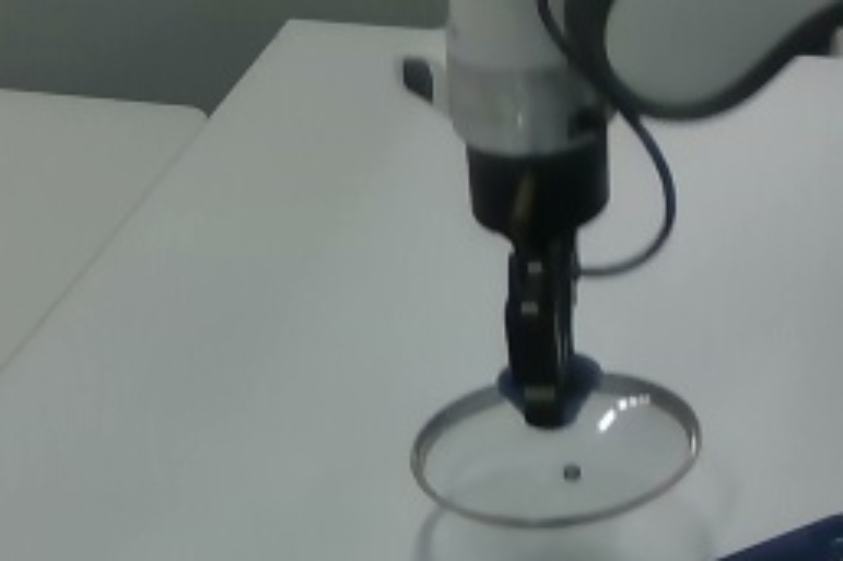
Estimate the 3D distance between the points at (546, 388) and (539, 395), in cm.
0.6
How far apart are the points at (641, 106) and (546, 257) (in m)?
0.165
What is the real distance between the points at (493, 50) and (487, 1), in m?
0.026
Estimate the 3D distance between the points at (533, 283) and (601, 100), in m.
0.104
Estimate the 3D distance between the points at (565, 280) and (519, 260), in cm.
3.5
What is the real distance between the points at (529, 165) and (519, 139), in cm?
4.3
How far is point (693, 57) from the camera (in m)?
0.879
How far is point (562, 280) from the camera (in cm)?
109.8
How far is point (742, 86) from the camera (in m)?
0.894
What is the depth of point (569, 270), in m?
1.095
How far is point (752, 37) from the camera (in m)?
0.873
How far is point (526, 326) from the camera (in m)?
1.071
